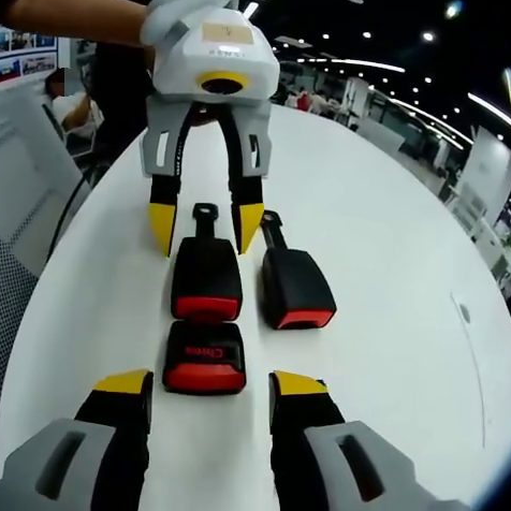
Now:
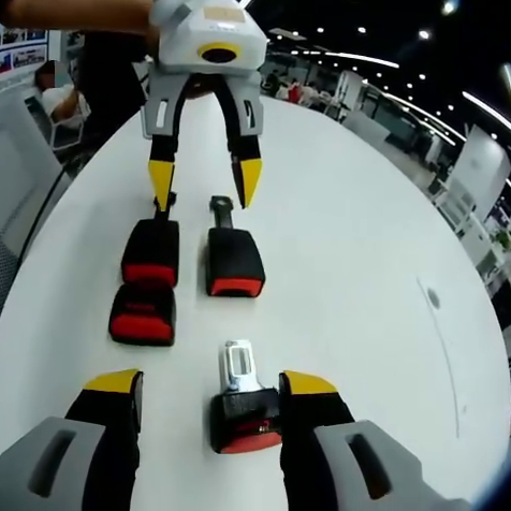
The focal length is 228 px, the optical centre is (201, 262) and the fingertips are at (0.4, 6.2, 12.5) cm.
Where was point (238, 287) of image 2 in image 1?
[308, 319]
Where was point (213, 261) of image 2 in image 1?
[279, 290]
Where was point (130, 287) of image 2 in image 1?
[184, 323]
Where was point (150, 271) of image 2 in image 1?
[207, 304]
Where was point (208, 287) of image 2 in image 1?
[273, 319]
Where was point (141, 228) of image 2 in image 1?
[186, 248]
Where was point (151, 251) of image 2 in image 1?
[205, 280]
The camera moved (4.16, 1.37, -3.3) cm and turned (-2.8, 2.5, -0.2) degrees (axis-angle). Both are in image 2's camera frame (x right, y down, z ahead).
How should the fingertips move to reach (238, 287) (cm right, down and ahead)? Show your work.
Same point in image 1: (308, 319)
Lens distortion: too large to triangulate
Estimated depth ≈ 19.6 cm
Right of the camera = (x − centre x) × depth / focal length = (238 − 201) × 19.6 / 228 = 3.2 cm
Down from the camera = (y − centre y) × depth / focal length = (287 − 262) × 19.6 / 228 = 2.1 cm
From the fingertips = (right, down, depth) − fingertips = (3.2, 2.1, 19.6) − (0.4, 6.2, 12.5) = (2.8, -4.1, 7.1) cm
Between the fingers? no
